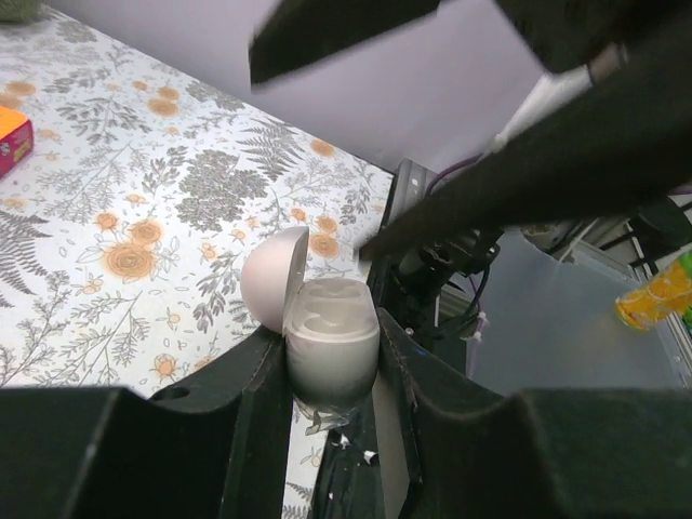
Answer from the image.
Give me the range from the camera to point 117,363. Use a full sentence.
The distance from the camera to point 117,363 comes out to 343 millimeters.
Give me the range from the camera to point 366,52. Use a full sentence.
The distance from the camera to point 366,52 comes out to 630 millimeters.
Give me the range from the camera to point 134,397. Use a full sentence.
The distance from the camera to point 134,397 comes out to 35 millimeters.
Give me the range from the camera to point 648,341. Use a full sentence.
The distance from the camera to point 648,341 comes out to 673 millimeters.
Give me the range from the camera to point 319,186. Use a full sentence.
The distance from the camera to point 319,186 comes out to 603 millimeters.
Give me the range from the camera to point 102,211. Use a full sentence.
The distance from the camera to point 102,211 comes out to 433 millimeters.
